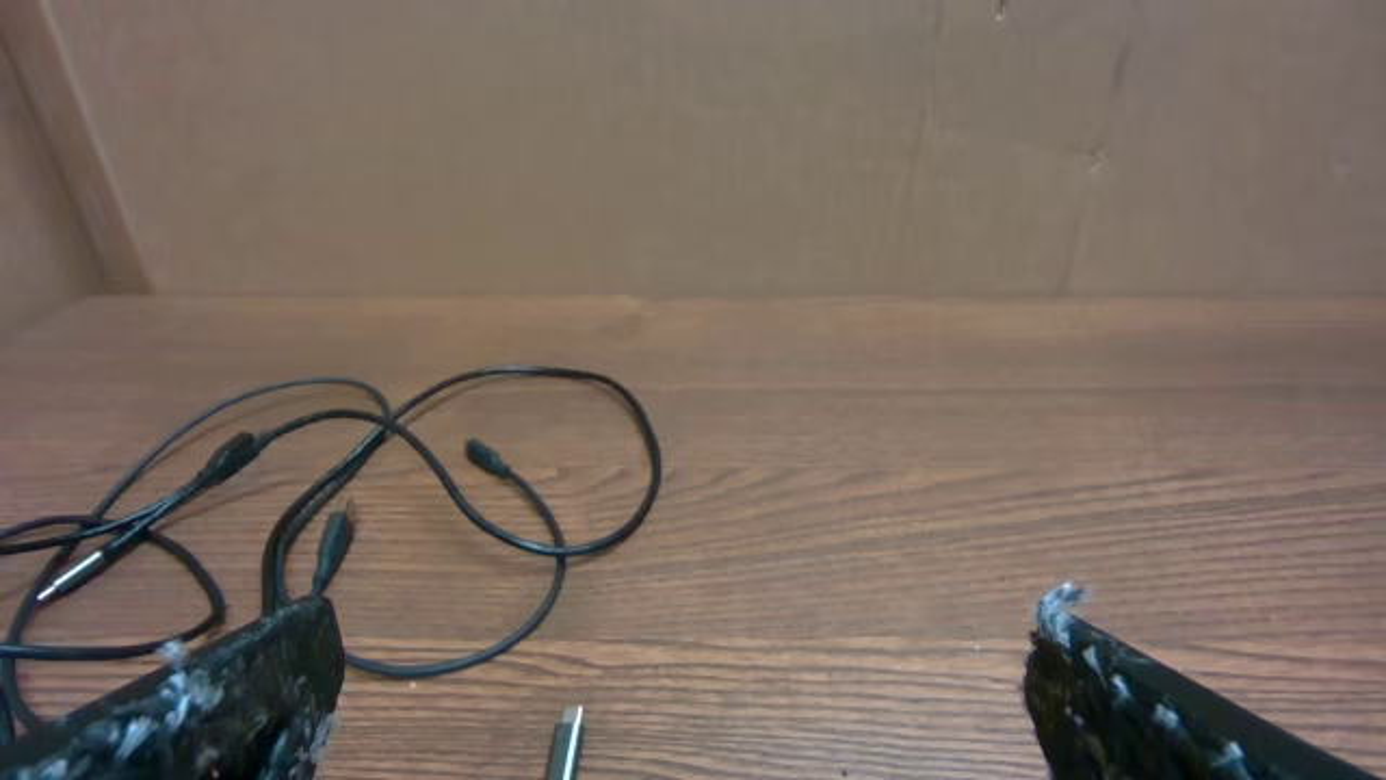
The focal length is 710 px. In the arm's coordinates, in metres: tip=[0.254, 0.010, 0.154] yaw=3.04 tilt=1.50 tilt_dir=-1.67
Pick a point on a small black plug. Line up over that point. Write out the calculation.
Small black plug: pixel (484, 456)
Where the gripper would land: below the picture
Error right in the picture ≈ -0.121 m
Error up in the picture ≈ 0.261 m
Picture right, in the arm's axes = (cos(yaw), sin(yaw)) = (cos(3.04), sin(3.04)) = (-0.995, 0.101)
Picture up, in the arm's axes = (-sin(yaw), cos(yaw)) = (-0.101, -0.995)
Move = error right × picture right + error up × picture up = -0.121 × (-0.995, 0.101) + 0.261 × (-0.101, -0.995) = (0.094, -0.272) m
Goal = tip + move = (0.254, 0.010) + (0.094, -0.272) = (0.348, -0.262) m
Distance to move = √(0.094² + (-0.272)²) = 0.288 m
Lined up before moving (within 0.02 m)? 0.288 ≥ 0.02, so no
